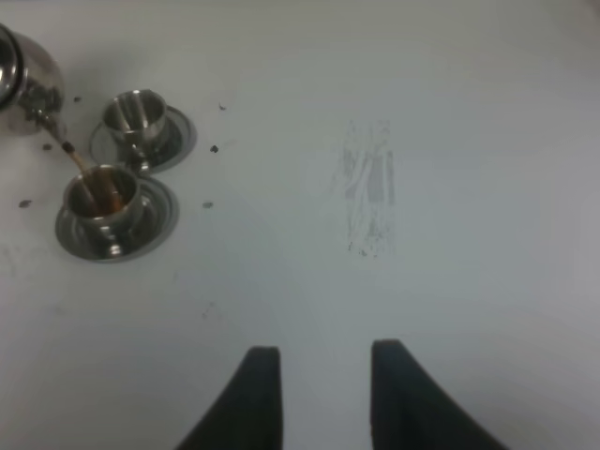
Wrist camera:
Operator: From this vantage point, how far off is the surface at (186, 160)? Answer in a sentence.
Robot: The z-distance from the camera to the surface at (186, 160) is 52.3 centimetres.
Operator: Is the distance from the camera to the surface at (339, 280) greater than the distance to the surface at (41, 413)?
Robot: Yes
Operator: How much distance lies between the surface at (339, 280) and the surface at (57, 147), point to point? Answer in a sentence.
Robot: The surface at (57, 147) lies at a distance from the surface at (339, 280) of about 30.6 centimetres.
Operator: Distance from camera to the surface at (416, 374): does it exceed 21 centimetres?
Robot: No
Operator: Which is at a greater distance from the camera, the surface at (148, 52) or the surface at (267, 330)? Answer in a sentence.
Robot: Depth comparison of the surface at (148, 52) and the surface at (267, 330): the farther is the surface at (148, 52).
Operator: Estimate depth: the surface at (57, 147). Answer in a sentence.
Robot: The image puts the surface at (57, 147) at a depth of 54.1 centimetres.
